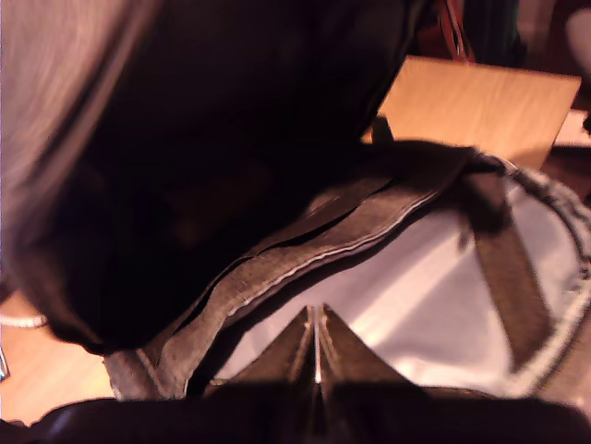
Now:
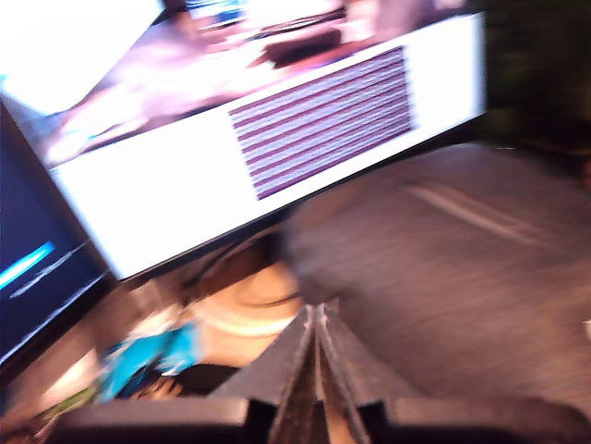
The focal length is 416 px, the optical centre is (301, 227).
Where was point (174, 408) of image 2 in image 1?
on the gripper
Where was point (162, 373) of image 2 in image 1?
out of view
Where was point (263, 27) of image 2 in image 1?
out of view
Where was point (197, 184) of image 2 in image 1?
out of view
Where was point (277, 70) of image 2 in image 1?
out of view
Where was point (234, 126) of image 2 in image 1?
out of view
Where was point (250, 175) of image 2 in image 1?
out of view
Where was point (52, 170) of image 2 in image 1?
out of view
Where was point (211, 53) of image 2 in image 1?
out of view
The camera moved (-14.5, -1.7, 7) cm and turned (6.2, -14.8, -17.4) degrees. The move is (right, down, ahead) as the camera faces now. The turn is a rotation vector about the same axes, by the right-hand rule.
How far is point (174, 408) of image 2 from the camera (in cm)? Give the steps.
Match in image 1: it moves with the camera, so can't triangulate
Depth by eye ≈ 5.7 cm
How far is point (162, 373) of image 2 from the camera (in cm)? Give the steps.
Match in image 1: out of view, so can't triangulate
Depth by eye ≈ 48.6 cm
